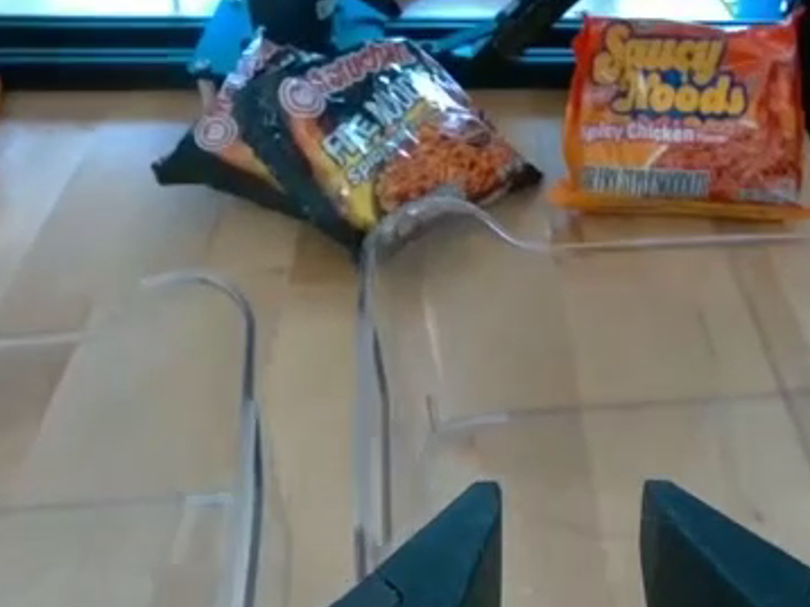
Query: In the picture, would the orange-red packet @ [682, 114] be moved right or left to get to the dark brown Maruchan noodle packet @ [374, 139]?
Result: Left
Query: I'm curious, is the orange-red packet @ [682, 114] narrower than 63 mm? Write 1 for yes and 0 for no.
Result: 0
